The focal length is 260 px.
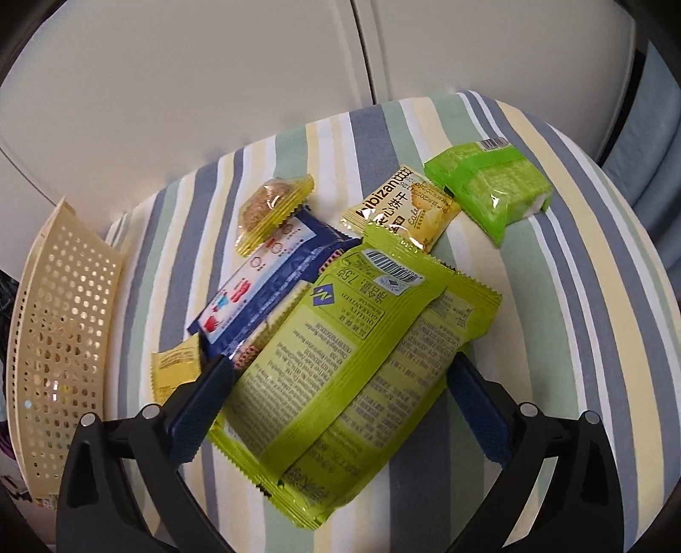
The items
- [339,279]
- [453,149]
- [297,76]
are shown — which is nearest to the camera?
[339,279]

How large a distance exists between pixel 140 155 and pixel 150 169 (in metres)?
0.023

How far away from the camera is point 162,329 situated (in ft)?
0.552

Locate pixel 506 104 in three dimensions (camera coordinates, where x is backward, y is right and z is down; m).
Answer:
(-0.186, 0.176, -0.187)

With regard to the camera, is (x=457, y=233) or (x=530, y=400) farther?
(x=457, y=233)

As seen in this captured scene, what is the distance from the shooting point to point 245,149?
0.225m

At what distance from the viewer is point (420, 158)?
0.178m

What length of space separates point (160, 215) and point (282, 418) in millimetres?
250

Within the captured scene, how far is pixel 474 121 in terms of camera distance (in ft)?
0.592

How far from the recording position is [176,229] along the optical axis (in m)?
0.210

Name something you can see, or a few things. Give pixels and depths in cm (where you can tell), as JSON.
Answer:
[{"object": "blue biscuit pack", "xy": [264, 277], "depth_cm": 13.9}, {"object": "striped cloth", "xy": [596, 263]}]

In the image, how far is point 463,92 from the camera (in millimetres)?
194

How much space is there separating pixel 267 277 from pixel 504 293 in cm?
13.3

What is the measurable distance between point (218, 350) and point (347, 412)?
80mm

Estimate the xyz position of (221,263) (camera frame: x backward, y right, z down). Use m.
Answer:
(-0.179, -0.086, -0.012)

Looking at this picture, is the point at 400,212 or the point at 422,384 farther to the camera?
the point at 400,212

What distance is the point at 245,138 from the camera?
0.737 ft

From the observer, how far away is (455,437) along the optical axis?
4.08 inches
